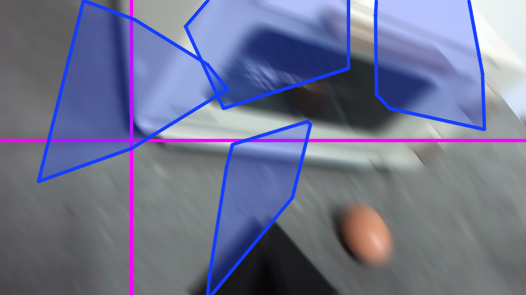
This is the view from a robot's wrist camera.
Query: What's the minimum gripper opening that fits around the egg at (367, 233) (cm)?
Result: 4.7
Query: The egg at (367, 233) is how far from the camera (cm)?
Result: 44.6
